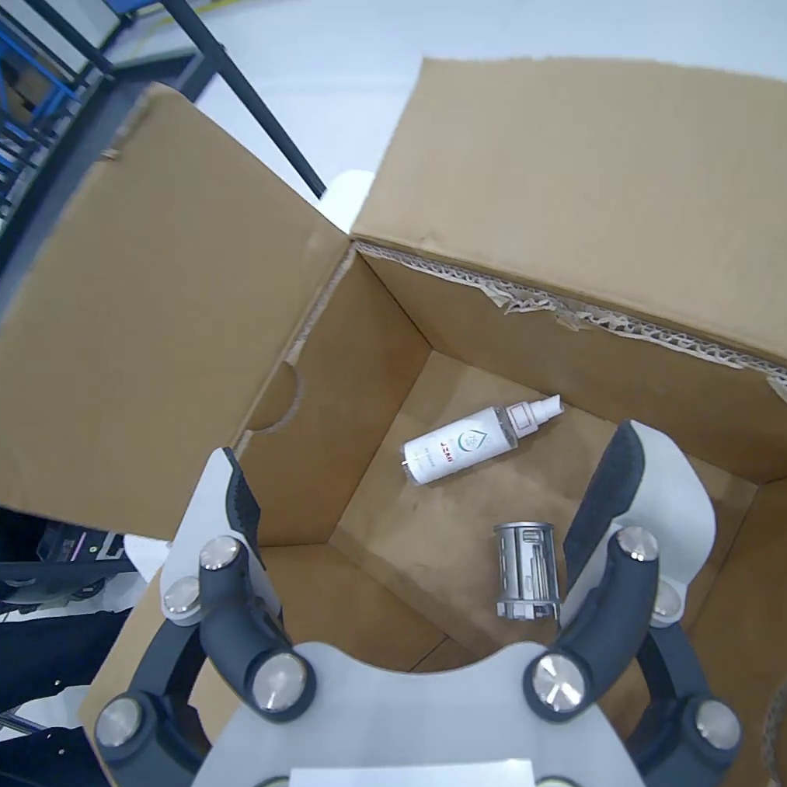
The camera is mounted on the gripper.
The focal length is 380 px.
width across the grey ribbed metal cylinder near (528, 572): 3.8 cm.
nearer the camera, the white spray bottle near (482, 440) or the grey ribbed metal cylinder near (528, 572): The grey ribbed metal cylinder.
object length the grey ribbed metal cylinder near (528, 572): 6.2 cm.
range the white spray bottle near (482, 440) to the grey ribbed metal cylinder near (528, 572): 10.0 cm.
